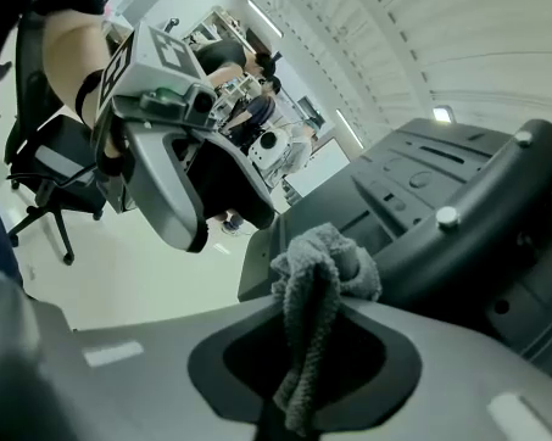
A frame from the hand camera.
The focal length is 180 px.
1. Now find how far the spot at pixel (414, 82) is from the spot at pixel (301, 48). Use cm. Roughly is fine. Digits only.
357
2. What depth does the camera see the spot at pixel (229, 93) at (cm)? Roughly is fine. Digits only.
410
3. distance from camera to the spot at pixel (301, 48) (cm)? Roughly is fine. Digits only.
343
